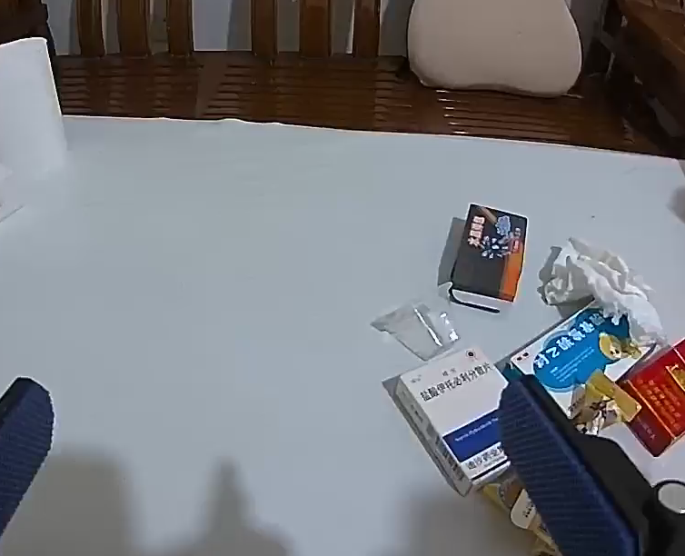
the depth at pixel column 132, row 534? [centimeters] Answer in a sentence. The distance between the lens and pixel column 132, row 534 is 27.1 cm.
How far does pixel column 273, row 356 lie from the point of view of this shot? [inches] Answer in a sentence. The z-distance from the camera to pixel column 273, row 356 is 14.5 in.
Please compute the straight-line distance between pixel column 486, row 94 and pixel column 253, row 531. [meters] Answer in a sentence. From pixel column 486, row 94 to pixel column 253, row 531 it is 1.140 m.
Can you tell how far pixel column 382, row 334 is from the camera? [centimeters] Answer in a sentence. From the lens, pixel column 382, row 334 is about 38.8 cm away.
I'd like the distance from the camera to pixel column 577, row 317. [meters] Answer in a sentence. From where the picture was taken, pixel column 577, row 317 is about 0.378 m away.
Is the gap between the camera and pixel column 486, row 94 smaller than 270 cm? Yes
